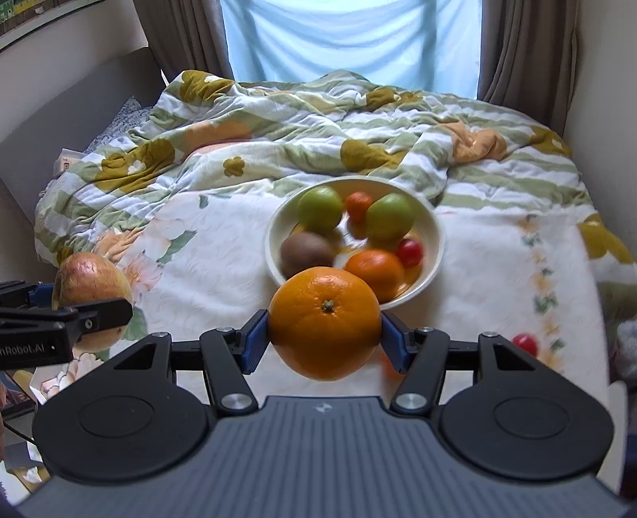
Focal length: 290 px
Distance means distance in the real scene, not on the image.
The estimated distance from the point at (305,217) to the point at (96,69) is 141.3 centimeters.
The depth of the point at (305,217) is 33.2 centimeters.
From where the picture was taken, the point at (464,88) is about 120.1 centimeters away.
Weighing the point at (96,69) against the point at (324,247) for camera distance, the nearer is the point at (324,247).
The camera's distance to the point at (435,134) comes out to 73.4 centimeters.
